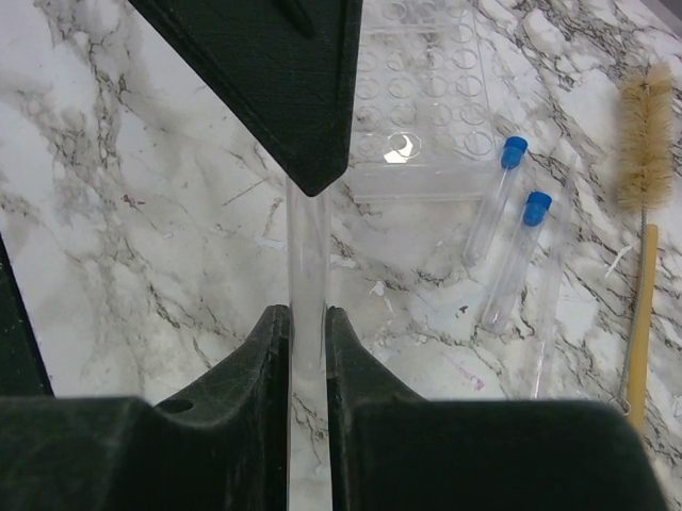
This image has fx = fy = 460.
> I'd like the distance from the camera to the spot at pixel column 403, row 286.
253 millimetres.
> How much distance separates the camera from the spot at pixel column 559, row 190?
274 millimetres.
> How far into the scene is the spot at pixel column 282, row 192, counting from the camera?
272 millimetres.
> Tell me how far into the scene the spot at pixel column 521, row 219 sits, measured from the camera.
266 millimetres.
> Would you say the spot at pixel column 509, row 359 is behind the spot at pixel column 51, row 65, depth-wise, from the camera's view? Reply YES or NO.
NO.
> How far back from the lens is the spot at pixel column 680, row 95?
298 millimetres.
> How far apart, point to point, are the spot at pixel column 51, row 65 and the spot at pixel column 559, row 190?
337 millimetres.
